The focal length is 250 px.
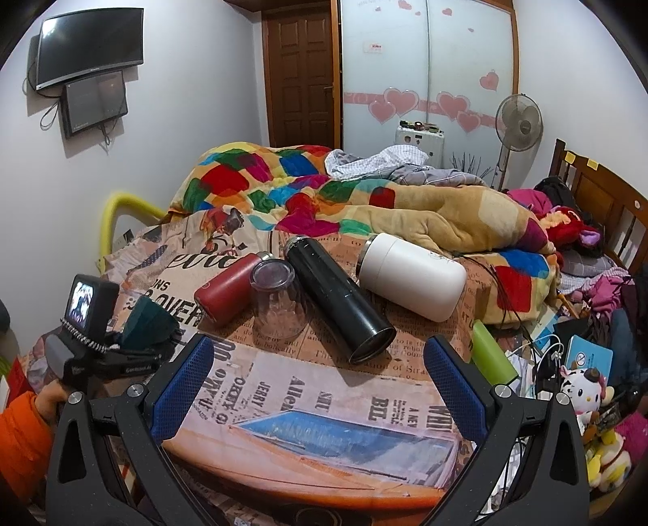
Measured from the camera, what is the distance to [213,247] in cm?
58.1

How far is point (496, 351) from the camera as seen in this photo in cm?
37.8

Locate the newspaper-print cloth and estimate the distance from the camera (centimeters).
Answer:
[308, 389], 26.0 centimeters

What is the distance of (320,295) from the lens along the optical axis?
0.298 m

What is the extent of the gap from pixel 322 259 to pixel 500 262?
1.546 feet

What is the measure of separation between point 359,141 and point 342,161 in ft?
3.730

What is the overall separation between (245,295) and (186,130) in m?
1.806

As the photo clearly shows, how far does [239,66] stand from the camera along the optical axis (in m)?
1.836

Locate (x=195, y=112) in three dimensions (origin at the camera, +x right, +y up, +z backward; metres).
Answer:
(-0.942, 1.208, -1.503)

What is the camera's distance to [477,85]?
4.189 ft

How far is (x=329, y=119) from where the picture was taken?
2.360 m

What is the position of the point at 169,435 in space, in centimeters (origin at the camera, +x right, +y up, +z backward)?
(-5.4, -6.1, -6.4)

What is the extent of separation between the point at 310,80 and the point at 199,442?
290.5 centimetres

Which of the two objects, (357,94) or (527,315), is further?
(357,94)

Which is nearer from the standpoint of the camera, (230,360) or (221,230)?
(230,360)

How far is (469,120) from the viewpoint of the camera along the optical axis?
149.5cm

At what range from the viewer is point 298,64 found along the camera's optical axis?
79.28 inches
